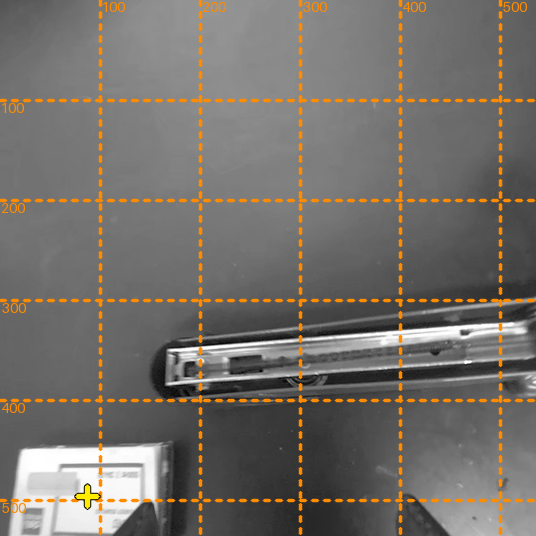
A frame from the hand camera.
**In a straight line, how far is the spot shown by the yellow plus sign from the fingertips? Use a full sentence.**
The spot shown by the yellow plus sign sits 3.6 in from the gripper's fingertips.

